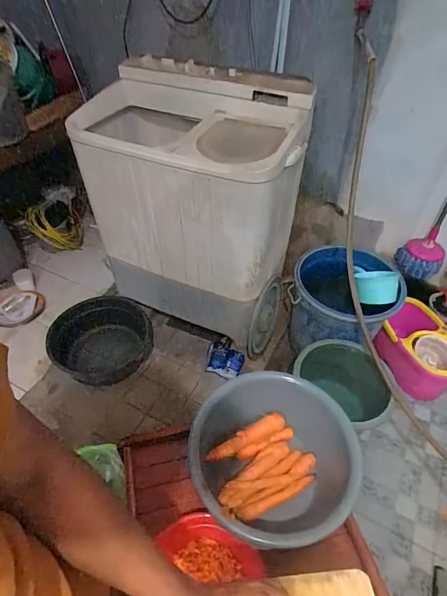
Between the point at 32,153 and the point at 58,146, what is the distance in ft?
0.482

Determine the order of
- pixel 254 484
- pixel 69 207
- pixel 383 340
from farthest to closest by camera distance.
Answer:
pixel 69 207 > pixel 383 340 > pixel 254 484

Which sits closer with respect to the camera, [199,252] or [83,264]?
[199,252]

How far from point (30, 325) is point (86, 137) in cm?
96.8

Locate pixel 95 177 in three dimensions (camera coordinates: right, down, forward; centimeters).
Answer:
(-43.0, -40.5, 123.2)

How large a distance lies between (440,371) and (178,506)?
3.914ft

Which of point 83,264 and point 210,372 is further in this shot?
point 83,264

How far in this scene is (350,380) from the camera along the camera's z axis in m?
1.376

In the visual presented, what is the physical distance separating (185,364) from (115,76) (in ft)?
3.932

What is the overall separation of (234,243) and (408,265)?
948mm

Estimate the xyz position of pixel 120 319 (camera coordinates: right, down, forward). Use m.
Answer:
(-0.489, 0.101, 1.731)

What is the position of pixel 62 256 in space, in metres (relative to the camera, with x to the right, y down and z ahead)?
(-0.881, -0.229, 2.004)

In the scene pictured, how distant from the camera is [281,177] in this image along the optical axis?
106.7cm

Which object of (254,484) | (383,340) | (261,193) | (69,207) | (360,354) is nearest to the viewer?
(254,484)

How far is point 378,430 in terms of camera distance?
4.835 ft

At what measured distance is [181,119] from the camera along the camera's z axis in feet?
4.214

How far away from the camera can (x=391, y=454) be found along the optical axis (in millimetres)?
1402

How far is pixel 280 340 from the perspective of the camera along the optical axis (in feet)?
5.377

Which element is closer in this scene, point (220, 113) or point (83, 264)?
point (220, 113)

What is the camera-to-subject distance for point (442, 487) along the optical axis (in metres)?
1.338

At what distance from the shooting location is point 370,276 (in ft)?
5.077

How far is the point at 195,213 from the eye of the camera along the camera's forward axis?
113.0 cm

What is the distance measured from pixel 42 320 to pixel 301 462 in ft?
4.616
